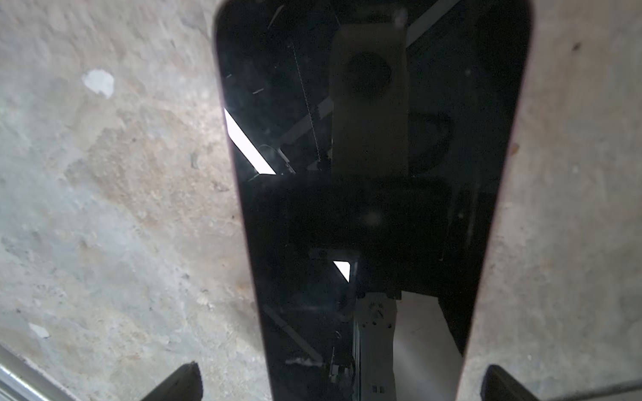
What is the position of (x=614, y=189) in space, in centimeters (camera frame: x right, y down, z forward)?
(8.2, -0.3, 7.7)

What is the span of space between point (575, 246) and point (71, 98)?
0.158 meters

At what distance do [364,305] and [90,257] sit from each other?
10.3cm

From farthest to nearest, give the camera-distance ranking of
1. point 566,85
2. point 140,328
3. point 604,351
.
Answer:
point 140,328
point 604,351
point 566,85

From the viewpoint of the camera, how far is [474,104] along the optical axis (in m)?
0.076

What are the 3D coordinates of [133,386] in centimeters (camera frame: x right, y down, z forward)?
(-8.7, 8.1, 13.3)

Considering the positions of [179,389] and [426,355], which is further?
[426,355]

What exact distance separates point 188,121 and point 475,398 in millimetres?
142

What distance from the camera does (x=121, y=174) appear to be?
9.7 cm

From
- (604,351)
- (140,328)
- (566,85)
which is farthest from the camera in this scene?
(140,328)

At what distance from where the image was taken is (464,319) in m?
0.097

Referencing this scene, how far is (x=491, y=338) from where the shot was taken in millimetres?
99

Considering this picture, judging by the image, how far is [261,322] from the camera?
0.358 feet

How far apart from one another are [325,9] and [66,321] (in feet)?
0.496

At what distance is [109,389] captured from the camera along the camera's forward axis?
0.136 meters

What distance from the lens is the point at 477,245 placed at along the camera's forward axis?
0.289ft

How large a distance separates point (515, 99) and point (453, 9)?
0.088ft

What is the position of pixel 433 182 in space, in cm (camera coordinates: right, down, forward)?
(3.3, -0.5, 8.3)

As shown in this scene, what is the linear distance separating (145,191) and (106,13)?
47mm

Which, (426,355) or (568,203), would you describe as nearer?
(568,203)

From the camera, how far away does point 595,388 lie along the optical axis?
0.100 meters

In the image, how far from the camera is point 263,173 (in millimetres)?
90
